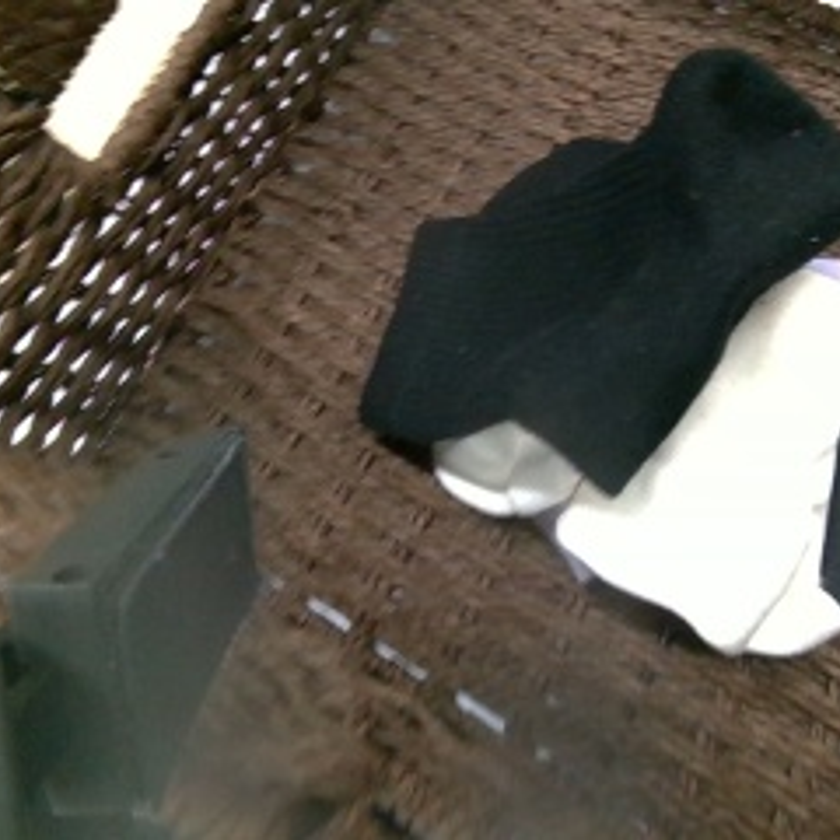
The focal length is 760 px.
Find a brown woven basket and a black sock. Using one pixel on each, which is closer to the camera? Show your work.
Brown woven basket: pixel (22, 306), depth ≈ 19.9 cm
Black sock: pixel (579, 292), depth ≈ 17.3 cm
Comparison: 17.3 < 19.9
Closer to the camera: black sock
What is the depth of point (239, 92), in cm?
23.1
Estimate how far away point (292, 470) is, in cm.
24.2
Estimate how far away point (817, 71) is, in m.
0.25
